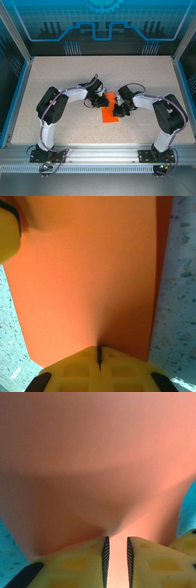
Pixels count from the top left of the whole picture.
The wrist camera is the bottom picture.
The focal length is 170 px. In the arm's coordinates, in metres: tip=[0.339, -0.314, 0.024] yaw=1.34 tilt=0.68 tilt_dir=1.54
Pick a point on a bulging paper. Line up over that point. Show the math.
Bulging paper: pixel (107, 441)
Spot straight below the gripper: (111, 539)
Error right in the image: about -0.005 m
Error up in the image: about 0.055 m
Image right, in the arm's axes = (cos(yaw), sin(yaw)) = (cos(1.34), sin(1.34)) = (0.229, 0.973)
Image up, in the arm's axes = (-sin(yaw), cos(yaw)) = (-0.973, 0.229)
Move = error right * image right + error up * image up = -0.005 * (0.229, 0.973) + 0.055 * (-0.973, 0.229) = (-0.055, 0.008) m
Target = tip + move = (0.339, -0.314) + (-0.055, 0.008) = (0.284, -0.306) m
Length of the move = sqrt((-0.055)^2 + 0.008^2) = 0.056 m
Already lined up (within 0.02 m)? 0.056 >= 0.02, so no
